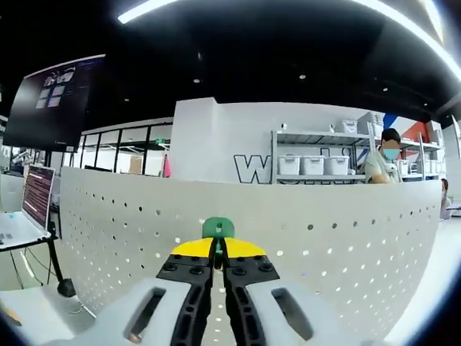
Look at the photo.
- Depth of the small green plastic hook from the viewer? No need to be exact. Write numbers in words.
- Thirteen centimetres.
